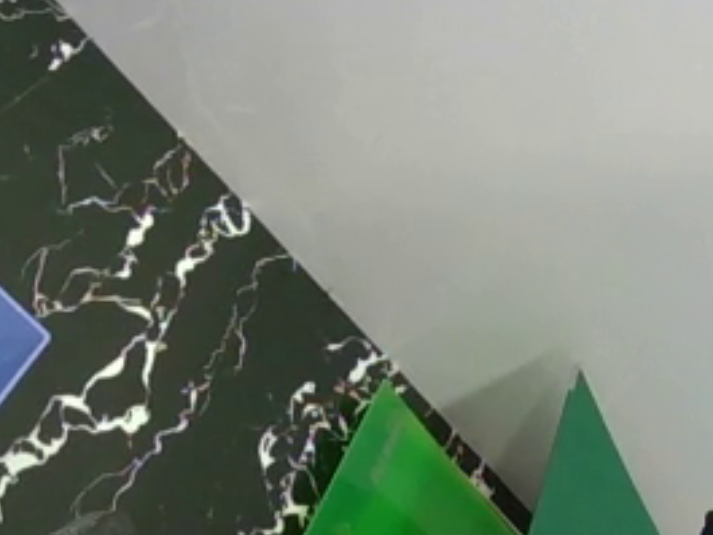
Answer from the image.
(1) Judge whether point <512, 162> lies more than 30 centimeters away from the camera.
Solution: Yes
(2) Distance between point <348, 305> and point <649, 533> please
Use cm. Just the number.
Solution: 25.0
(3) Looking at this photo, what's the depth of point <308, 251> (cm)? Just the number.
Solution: 69.4
